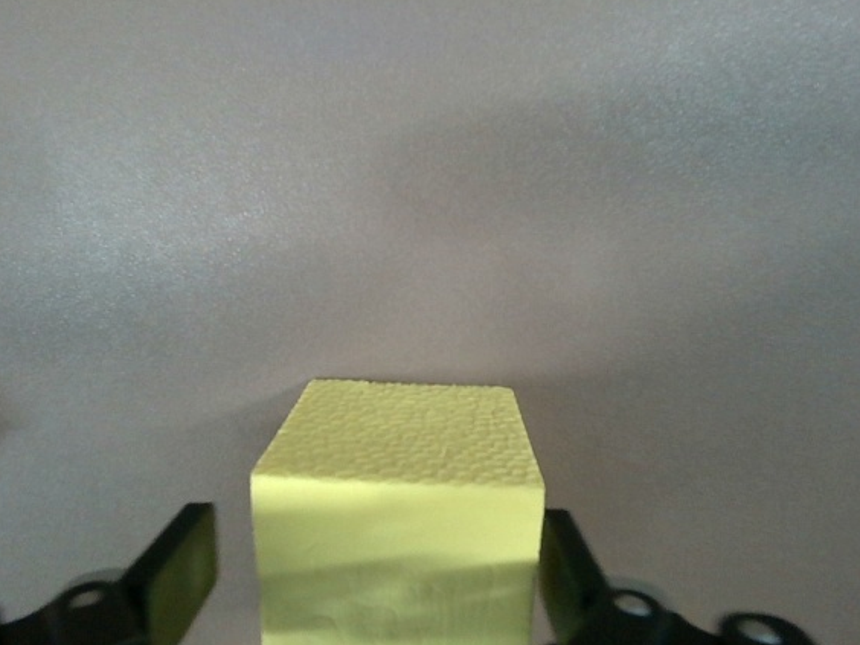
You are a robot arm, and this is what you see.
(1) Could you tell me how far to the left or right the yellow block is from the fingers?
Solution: Right by 0.7 cm
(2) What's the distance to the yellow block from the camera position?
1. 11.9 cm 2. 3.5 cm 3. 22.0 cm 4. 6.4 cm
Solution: 1
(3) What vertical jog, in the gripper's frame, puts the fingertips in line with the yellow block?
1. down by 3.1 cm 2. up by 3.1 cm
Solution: 2
